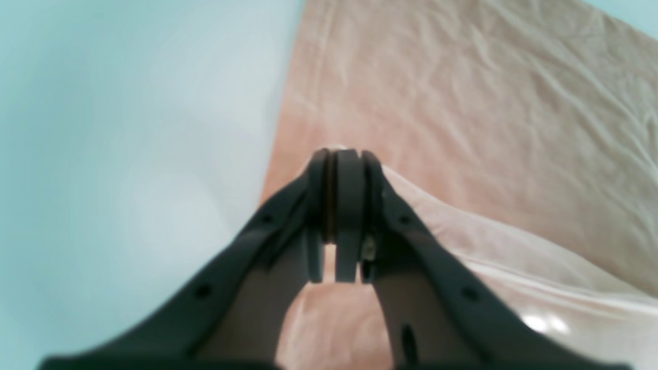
Operator: Which is farther out, the point at (356,342) or the point at (612,149)?
A. the point at (612,149) B. the point at (356,342)
Robot: A.
Operator: From the point at (109,324), how far is the point at (596,117)?
A. 14 inches B. 7 inches
Robot: A.
Operator: Work out how much farther the point at (545,277) lies from the camera than the point at (109,324) does.
Robot: 2 inches
